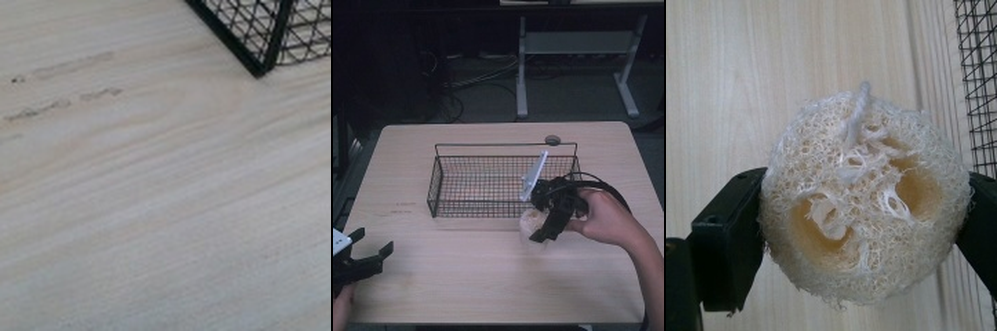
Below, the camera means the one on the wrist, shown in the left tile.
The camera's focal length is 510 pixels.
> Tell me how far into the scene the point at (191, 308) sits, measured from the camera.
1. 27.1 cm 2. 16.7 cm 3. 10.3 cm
2
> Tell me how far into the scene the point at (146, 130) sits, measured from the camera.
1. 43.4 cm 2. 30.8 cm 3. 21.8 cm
3
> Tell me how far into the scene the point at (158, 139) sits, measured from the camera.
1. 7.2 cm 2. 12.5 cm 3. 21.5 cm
3
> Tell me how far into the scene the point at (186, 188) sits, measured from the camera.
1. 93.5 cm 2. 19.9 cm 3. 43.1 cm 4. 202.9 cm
2
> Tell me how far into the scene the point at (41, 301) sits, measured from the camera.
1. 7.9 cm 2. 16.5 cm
2
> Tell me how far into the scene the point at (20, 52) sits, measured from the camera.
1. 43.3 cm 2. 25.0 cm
2
